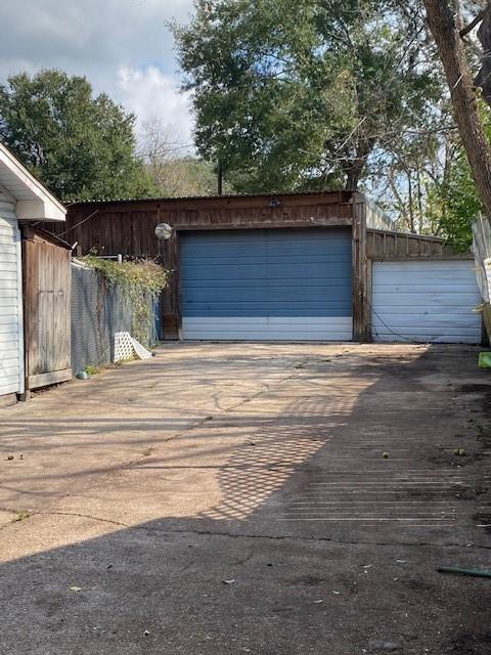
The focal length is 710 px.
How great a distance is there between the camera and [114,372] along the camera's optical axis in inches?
497

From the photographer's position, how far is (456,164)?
46.6 feet

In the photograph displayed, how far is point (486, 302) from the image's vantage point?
1034 centimetres

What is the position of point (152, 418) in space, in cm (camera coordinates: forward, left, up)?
(852, 111, -109)

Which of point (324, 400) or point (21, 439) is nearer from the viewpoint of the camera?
point (21, 439)

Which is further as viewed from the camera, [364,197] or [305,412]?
[364,197]

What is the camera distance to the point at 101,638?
3.15 meters

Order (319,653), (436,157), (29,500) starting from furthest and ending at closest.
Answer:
(436,157)
(29,500)
(319,653)

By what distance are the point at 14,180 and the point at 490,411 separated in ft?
21.6

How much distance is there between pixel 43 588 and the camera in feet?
12.2

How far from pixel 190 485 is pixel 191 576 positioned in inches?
73.0

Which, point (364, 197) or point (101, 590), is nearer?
point (101, 590)

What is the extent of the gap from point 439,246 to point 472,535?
45.0 feet

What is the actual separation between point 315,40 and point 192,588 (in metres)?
24.0

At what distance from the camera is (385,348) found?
1608 cm

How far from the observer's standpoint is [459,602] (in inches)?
135

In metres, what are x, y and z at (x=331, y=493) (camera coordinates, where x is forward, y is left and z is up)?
(5.34, -0.65, -1.25)

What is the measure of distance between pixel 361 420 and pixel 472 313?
9.81 metres

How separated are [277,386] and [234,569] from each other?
6.92 meters

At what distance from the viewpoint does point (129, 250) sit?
18953 millimetres

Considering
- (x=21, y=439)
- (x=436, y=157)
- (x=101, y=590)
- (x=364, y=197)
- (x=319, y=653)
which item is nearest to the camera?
(x=319, y=653)

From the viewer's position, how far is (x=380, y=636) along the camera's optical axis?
10.2ft

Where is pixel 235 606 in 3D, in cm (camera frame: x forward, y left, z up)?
(345, 5, -135)
